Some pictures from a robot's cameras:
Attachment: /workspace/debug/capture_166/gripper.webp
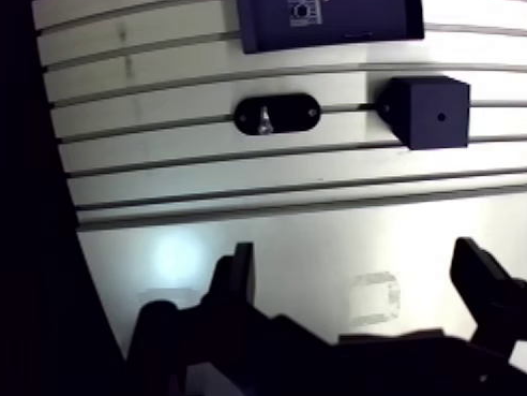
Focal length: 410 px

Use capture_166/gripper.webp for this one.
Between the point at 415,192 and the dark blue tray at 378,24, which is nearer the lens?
The dark blue tray at 378,24.
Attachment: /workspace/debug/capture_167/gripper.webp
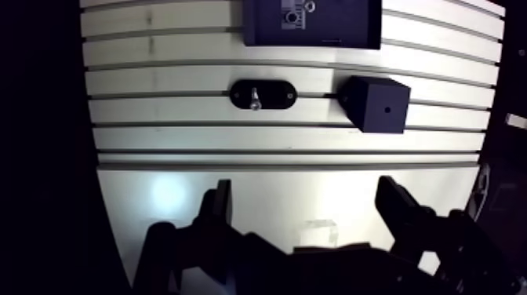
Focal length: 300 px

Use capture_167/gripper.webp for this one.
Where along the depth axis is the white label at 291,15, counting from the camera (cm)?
Approximately 41.1 cm.
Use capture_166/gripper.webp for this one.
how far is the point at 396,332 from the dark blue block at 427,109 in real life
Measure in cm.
Approximately 38.3 cm.
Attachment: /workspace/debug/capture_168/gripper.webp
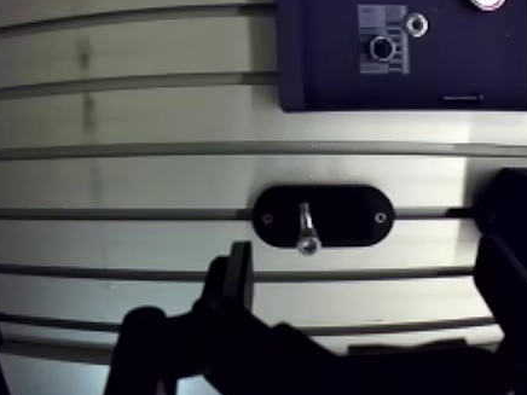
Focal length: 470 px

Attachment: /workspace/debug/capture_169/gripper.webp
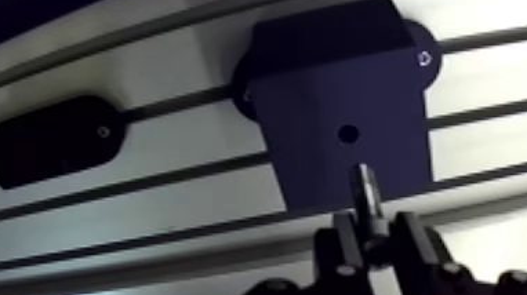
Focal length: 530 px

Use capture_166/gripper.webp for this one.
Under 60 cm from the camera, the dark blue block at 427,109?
Yes.
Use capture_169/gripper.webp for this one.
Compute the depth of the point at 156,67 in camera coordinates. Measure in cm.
Approximately 29.7 cm.
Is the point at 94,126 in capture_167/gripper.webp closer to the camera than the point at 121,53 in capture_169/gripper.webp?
No.
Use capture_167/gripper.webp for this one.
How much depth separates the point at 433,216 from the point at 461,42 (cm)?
Approximately 31.7 cm.
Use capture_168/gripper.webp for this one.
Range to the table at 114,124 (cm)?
Approximately 33.0 cm.
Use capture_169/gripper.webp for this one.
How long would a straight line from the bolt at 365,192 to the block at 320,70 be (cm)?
Approximately 5.9 cm.
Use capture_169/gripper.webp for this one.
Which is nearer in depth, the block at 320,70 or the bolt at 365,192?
The bolt.
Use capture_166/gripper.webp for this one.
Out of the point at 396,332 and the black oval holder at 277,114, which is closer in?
The black oval holder at 277,114.
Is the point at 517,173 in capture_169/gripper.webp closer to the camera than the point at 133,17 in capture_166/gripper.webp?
Yes.
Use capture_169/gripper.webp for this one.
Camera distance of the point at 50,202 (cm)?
Approximately 36.2 cm.
